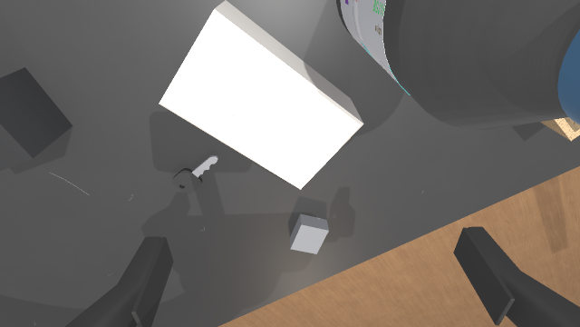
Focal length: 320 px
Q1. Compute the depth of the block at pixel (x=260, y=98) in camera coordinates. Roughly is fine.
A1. 166 mm.

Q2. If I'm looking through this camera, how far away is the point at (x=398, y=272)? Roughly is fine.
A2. 1304 mm.

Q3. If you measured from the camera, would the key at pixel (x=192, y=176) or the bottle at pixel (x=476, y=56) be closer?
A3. The bottle.

